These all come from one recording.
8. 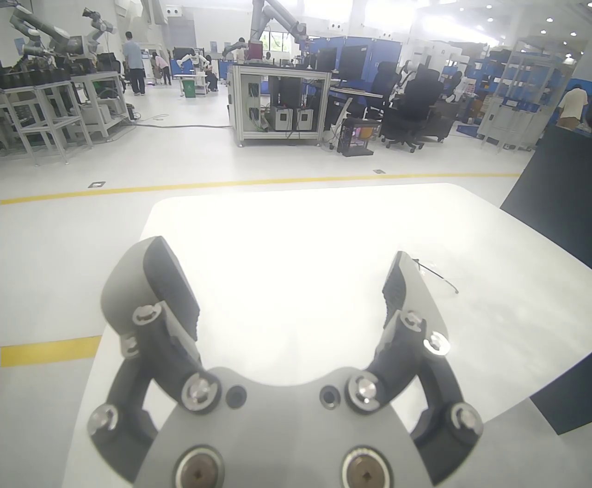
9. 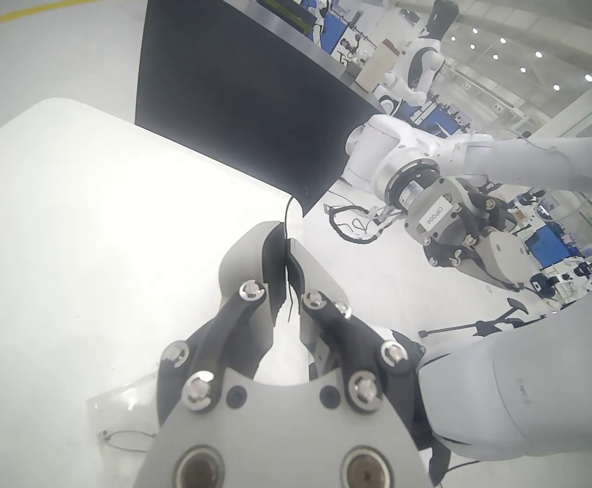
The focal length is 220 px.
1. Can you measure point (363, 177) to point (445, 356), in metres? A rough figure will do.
Estimated: 0.5 metres.
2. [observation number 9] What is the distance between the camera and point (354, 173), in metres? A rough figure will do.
I'd estimate 0.3 metres.
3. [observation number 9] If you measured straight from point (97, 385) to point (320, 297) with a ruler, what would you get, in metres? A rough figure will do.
About 0.3 metres.
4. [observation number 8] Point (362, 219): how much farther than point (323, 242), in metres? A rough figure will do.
Just about 0.1 metres.
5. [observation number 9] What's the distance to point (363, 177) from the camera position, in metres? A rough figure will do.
0.3 metres, roughly.
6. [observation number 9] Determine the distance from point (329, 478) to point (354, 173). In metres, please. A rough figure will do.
Just about 0.4 metres.
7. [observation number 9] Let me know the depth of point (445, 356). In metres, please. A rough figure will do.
The camera is 0.5 metres from point (445, 356).
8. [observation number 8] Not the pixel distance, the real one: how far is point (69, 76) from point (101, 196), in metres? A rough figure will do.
It comes to 1.8 metres.
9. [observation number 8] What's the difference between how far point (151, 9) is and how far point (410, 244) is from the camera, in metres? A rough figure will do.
Around 4.6 metres deeper.
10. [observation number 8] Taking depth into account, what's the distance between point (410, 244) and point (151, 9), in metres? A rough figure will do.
roughly 8.5 metres
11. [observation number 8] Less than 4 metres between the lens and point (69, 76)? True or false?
True.
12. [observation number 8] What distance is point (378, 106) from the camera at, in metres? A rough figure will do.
Roughly 3.9 metres from the viewpoint.
